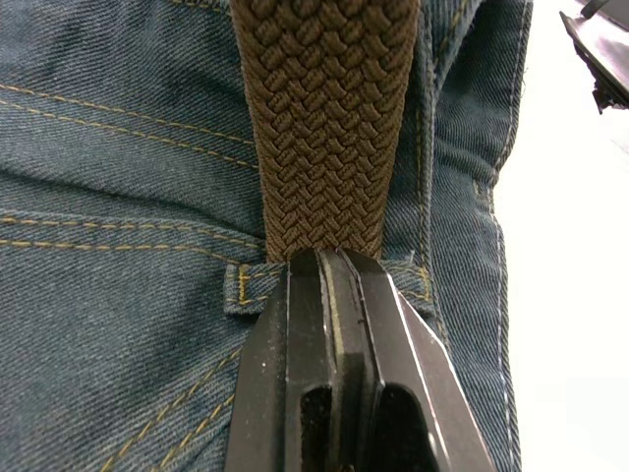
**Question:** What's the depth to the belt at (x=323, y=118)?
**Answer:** Approximately 70 mm.

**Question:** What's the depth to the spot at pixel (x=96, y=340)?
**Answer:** Approximately 78 mm.

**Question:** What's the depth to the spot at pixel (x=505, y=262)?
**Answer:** Approximately 109 mm.

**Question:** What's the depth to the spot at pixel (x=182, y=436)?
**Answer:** Approximately 72 mm.

